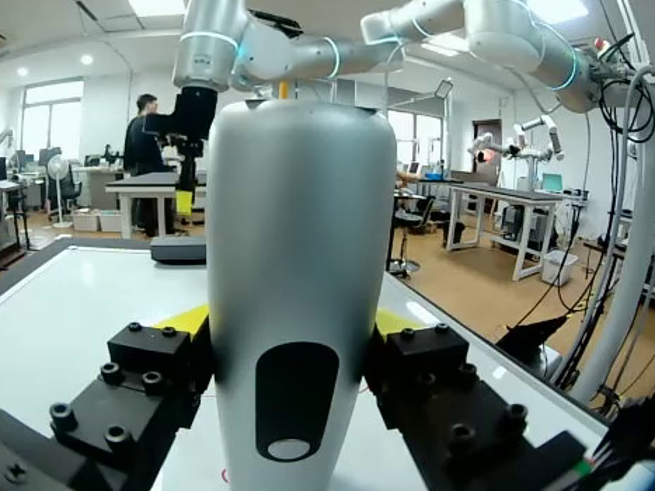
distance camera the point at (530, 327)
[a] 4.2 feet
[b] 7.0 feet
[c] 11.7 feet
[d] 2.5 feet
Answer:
d
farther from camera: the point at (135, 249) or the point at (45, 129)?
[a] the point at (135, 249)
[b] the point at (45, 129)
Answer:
b
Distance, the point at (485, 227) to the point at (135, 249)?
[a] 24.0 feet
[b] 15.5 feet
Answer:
b
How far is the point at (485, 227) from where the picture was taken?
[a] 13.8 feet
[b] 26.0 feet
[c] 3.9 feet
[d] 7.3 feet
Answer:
a
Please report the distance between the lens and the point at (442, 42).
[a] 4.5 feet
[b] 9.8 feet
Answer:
b
